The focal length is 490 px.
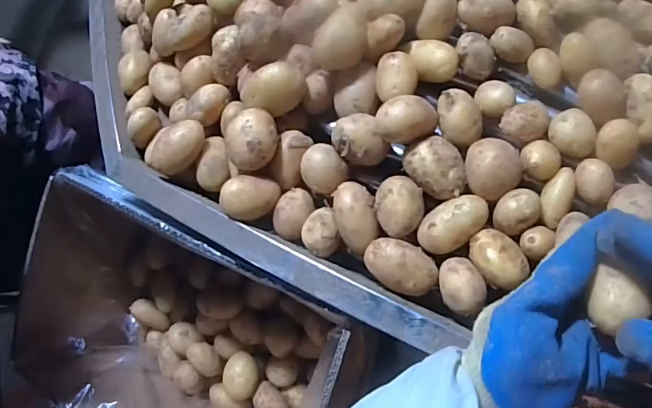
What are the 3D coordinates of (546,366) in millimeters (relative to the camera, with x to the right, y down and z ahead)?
(123, 92, 247)

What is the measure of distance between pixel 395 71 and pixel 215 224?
202mm

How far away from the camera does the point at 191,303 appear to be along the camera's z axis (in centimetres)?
69.0

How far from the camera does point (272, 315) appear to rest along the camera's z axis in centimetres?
65.7

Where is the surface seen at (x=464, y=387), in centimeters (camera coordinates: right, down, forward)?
(7.5, 10.3, 25.5)

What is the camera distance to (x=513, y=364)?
248mm

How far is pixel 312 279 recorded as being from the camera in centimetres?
39.2

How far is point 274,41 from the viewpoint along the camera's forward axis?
44.1 centimetres

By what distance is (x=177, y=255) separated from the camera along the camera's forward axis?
0.693 meters

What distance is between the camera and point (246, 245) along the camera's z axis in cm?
42.0

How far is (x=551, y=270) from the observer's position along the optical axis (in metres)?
0.265

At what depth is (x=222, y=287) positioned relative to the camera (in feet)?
2.185

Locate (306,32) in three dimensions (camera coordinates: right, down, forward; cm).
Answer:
(-2.8, -16.2, 45.3)

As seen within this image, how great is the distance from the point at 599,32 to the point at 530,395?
0.330 metres
